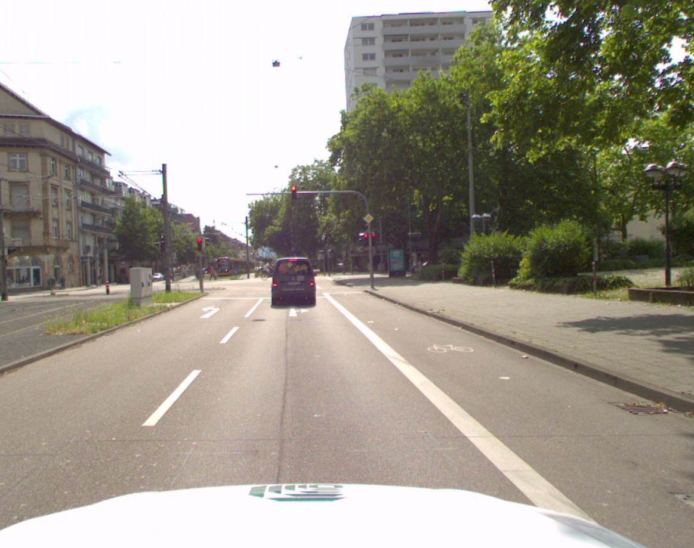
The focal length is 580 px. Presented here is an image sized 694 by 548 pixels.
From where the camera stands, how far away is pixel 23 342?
10.9 meters

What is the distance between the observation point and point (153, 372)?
27.0 feet

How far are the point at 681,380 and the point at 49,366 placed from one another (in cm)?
874

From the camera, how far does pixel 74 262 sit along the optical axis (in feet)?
216

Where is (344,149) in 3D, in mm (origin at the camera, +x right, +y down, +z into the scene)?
(-556, -11361, 53515)

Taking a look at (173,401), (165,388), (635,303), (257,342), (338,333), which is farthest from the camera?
(635,303)

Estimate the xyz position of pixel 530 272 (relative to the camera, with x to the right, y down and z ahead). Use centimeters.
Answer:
(682, -8, 2296)

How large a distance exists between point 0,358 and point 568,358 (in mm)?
8867

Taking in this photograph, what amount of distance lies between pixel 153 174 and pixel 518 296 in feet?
73.9

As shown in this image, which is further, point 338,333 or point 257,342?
point 338,333

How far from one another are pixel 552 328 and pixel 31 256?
59.7 m

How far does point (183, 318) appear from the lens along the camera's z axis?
680 inches

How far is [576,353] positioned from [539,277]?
1375cm

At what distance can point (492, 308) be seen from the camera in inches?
656

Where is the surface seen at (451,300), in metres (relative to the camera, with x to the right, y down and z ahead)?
(3.49, 0.91, 20.60)

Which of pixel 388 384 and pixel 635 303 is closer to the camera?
pixel 388 384

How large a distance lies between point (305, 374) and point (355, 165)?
49.0m

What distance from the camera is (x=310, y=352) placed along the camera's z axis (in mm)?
10188

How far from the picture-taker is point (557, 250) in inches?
823

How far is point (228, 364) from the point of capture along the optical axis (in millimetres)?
9008

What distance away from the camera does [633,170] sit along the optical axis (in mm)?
62604

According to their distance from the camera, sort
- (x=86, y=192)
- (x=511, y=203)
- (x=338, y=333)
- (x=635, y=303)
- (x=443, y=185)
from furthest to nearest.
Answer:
(x=86, y=192) > (x=511, y=203) > (x=443, y=185) > (x=635, y=303) > (x=338, y=333)

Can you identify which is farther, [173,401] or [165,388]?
[165,388]
